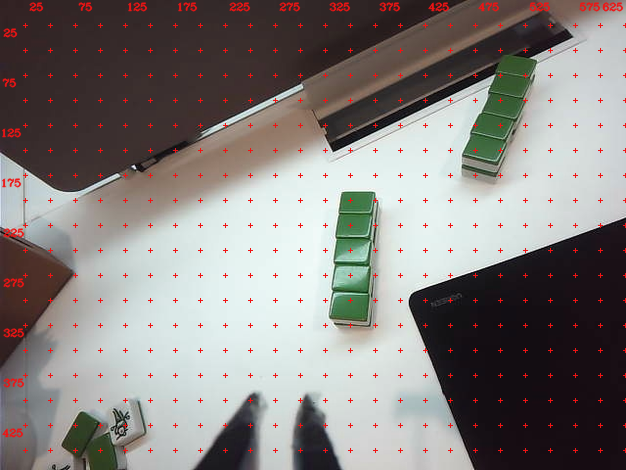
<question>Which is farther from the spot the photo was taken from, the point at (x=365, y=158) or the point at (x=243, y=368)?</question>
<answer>the point at (x=365, y=158)</answer>
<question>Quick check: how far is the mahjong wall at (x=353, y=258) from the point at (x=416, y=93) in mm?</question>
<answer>297mm</answer>
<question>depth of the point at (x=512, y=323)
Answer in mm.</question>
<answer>483mm</answer>
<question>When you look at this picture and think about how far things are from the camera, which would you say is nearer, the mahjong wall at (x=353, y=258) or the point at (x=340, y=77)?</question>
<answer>the mahjong wall at (x=353, y=258)</answer>
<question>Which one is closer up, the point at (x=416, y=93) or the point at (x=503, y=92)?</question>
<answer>the point at (x=503, y=92)</answer>
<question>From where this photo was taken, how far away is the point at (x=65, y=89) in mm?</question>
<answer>563mm</answer>
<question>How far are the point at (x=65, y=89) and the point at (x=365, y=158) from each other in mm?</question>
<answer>400mm</answer>
